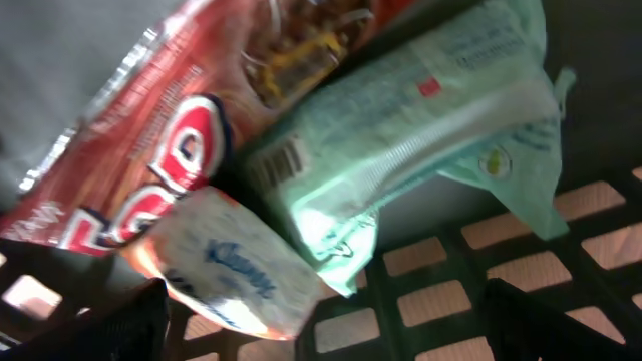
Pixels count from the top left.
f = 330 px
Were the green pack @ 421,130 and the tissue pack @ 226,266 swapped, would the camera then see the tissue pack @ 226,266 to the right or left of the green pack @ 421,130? right
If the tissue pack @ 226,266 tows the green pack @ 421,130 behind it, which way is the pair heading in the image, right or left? left
